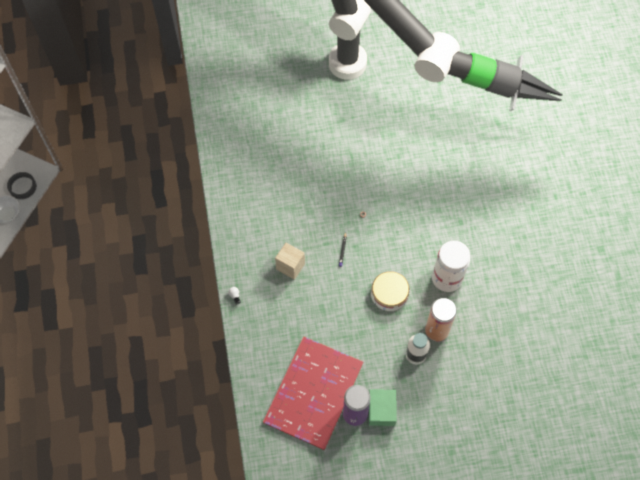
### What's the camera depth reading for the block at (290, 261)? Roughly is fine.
Looks like 2.1 m.

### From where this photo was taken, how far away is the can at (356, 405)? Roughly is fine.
It's 1.9 m away.

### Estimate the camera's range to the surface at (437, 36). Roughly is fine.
The depth is 2.0 m.

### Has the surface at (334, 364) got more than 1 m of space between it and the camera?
yes

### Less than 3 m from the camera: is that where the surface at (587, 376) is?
yes

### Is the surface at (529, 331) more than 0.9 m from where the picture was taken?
yes

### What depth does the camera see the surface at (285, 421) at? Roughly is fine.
Close to 2.0 m.

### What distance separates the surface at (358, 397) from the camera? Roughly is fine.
1.9 m.

